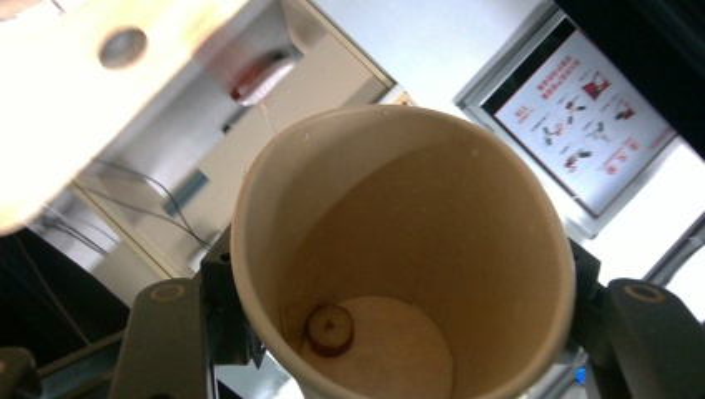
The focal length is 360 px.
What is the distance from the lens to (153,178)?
6.387 ft

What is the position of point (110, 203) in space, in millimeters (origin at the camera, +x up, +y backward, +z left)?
(-17, -1422, 954)

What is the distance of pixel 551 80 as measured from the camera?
144.4 cm

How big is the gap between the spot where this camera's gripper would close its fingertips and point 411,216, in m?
0.019

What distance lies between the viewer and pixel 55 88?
31.2 centimetres

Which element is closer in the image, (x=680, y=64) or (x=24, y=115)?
(x=24, y=115)

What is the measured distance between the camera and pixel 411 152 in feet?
0.350

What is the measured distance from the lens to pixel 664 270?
1.498 m

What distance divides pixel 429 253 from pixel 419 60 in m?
1.458

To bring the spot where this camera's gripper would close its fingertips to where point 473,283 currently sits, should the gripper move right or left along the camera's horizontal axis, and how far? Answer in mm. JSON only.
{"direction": "right", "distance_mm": 28}

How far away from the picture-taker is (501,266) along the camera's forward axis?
93mm

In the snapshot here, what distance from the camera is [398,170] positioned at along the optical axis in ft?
0.372

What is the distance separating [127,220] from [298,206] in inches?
62.30

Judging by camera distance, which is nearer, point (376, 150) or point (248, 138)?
point (376, 150)

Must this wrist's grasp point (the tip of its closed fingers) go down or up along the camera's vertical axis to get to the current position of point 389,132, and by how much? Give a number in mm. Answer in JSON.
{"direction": "up", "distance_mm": 25}

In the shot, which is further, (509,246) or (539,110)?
(539,110)

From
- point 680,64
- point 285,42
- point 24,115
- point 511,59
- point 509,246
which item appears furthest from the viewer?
point 285,42

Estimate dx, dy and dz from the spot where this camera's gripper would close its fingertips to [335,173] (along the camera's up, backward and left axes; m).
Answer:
(0.014, 0.007, 0.014)

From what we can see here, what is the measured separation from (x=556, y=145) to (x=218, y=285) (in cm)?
163.8

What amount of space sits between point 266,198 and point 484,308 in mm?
68

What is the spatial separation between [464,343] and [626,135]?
1.739 metres

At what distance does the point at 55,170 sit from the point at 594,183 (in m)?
1.694

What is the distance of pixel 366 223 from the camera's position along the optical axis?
131 millimetres

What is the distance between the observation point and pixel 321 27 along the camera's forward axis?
1.493 m

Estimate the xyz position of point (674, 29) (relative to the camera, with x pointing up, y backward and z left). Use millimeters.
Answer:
(529, -1118, -1002)

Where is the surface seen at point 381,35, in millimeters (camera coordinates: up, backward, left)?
(658, -1449, -121)

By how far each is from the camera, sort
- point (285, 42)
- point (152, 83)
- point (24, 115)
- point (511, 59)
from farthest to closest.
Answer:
1. point (285, 42)
2. point (511, 59)
3. point (152, 83)
4. point (24, 115)
